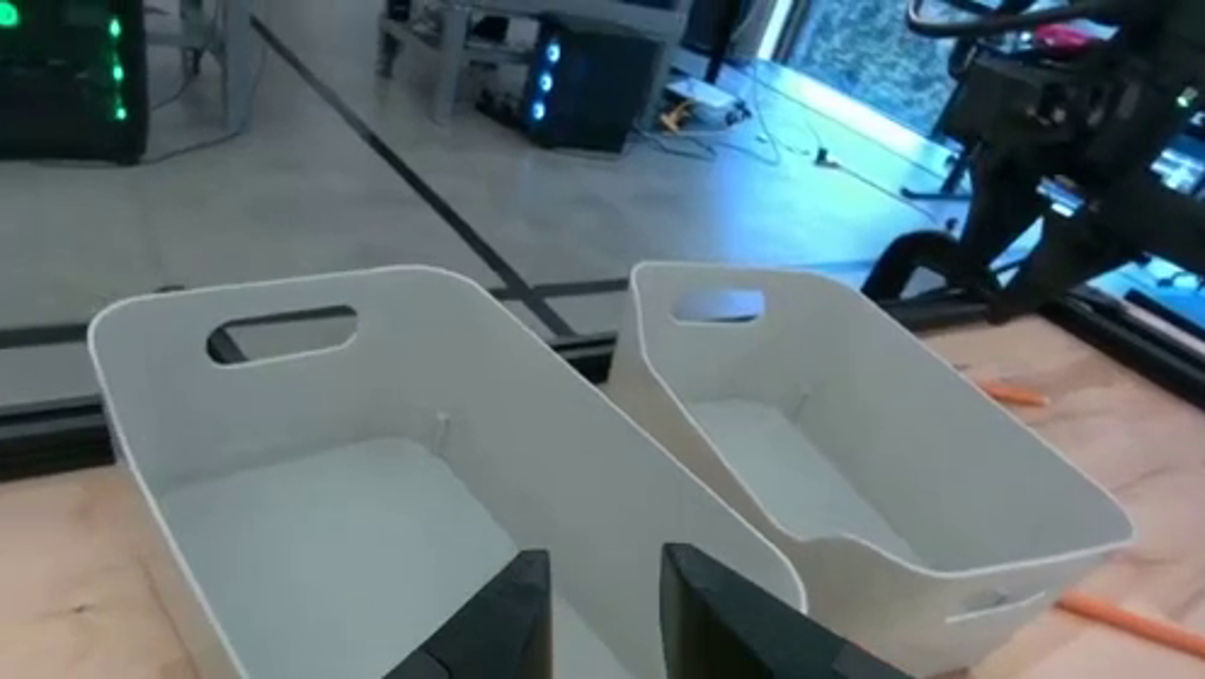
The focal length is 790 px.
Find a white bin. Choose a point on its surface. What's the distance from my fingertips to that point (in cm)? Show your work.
Where the fingertips would meet: pixel (602, 582), depth ~ 11.0 cm
White bin: pixel (939, 522), depth ~ 37.3 cm
Forward = object depth - fingertip depth = 37.3 - 11.0 = 26.3 cm
Right of the fingertips ~ 18.5 cm
Down from the fingertips ~ 1.8 cm
Straight-line distance = sqrt(forward**2 + right**2 + down**2) = sqrt(26.3**2 + 18.5**2 + 1.8**2) = 32.2 cm
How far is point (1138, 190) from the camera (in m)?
0.376
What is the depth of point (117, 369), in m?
0.241
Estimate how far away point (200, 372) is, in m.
0.270
